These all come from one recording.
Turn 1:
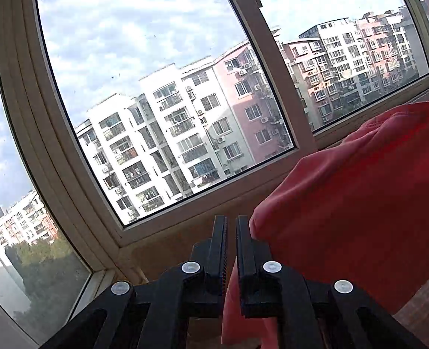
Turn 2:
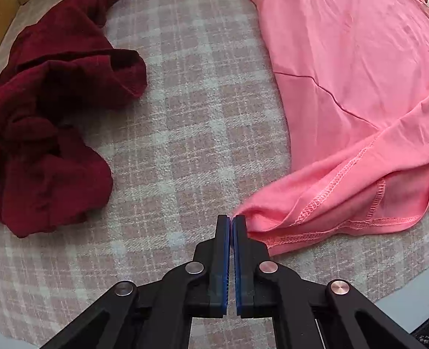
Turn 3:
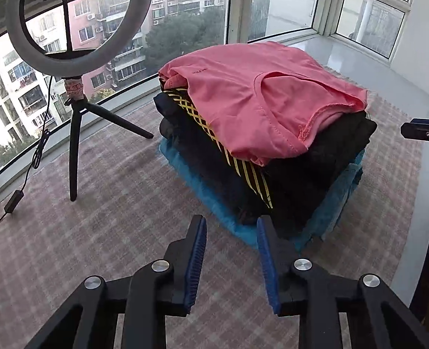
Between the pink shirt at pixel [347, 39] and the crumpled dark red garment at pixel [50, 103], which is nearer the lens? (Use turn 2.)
The crumpled dark red garment.
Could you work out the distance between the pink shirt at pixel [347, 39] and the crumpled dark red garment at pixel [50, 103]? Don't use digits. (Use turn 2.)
Thirty-one centimetres.
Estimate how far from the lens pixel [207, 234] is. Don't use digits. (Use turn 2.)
Seventeen centimetres.
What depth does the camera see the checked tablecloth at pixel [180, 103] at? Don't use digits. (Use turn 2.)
Nineteen centimetres.
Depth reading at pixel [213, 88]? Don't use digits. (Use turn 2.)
Nineteen centimetres.
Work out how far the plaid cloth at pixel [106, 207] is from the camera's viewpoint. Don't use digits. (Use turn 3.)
Thirty-seven centimetres.
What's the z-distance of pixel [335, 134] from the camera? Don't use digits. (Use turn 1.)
Sixty-two centimetres.
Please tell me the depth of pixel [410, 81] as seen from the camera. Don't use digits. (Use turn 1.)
Sixty-six centimetres.
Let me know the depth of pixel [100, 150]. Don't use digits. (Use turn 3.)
Forty-five centimetres.
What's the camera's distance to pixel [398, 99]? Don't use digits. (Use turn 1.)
Sixty-three centimetres.
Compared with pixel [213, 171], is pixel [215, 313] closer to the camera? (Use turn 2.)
Yes.
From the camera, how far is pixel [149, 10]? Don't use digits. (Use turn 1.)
Thirty-nine centimetres.
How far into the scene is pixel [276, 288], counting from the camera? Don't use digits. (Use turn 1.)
Seven centimetres.
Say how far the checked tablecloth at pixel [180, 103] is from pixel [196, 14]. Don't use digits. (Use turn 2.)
Twelve centimetres.
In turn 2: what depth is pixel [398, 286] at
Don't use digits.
Fifteen centimetres.
